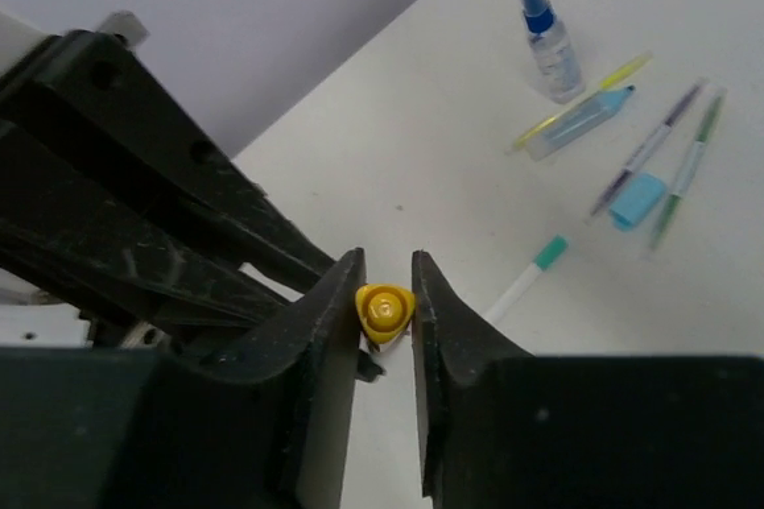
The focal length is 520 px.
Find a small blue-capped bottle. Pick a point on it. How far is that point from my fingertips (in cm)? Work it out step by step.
Where the fingertips would meet: at (388, 264), depth ≈ 14.9 cm
Small blue-capped bottle: at (549, 41), depth ≈ 41.5 cm
Ahead = object depth - fingertip depth = 41.5 - 14.9 = 26.6 cm
Right of the fingertips ≈ 11.8 cm
Down from the fingertips ≈ -15.0 cm
Straight-line distance = √(ahead² + right² + down²) = √(26.6² + 11.8² + (-15.0)²) = 32.7 cm
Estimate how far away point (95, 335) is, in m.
0.411
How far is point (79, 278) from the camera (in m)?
0.144
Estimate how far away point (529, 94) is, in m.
0.502
